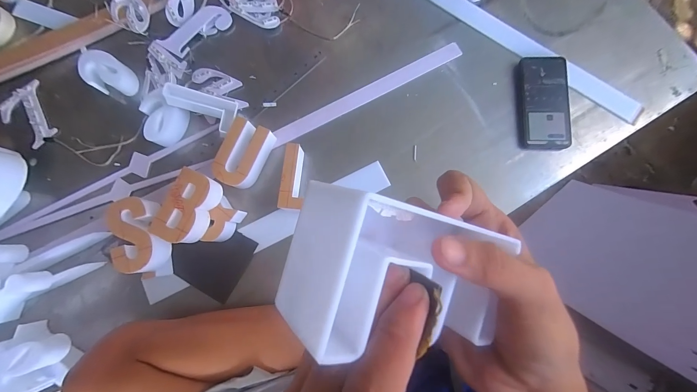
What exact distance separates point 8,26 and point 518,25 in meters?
1.021

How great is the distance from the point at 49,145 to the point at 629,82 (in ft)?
3.578

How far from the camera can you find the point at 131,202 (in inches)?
17.38

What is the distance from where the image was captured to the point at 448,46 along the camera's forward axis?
1.806 feet

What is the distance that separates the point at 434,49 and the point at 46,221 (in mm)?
787

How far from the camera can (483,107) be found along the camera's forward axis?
1.755 feet

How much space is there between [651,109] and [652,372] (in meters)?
0.697

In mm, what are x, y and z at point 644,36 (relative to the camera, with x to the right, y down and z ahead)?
(535, -289, 530)

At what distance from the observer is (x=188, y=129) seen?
1.821 ft

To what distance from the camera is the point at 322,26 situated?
1.858 ft

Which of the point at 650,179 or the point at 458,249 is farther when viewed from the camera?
the point at 650,179

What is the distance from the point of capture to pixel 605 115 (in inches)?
20.26

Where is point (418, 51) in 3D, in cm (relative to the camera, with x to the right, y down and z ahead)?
(13.4, -27.5, 55.9)

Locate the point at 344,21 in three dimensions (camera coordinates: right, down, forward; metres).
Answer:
(-0.008, -0.337, 0.566)

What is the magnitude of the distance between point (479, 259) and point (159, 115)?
22.64 inches

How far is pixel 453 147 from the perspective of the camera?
0.530 metres

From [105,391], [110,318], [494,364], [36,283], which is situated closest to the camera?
[494,364]

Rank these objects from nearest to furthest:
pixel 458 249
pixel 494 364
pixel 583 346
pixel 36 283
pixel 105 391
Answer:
1. pixel 458 249
2. pixel 494 364
3. pixel 105 391
4. pixel 36 283
5. pixel 583 346

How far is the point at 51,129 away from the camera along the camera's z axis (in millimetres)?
559

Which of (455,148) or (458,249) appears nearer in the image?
(458,249)

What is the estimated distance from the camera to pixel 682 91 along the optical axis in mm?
527

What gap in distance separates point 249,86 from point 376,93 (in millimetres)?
241

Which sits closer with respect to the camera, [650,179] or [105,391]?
[105,391]
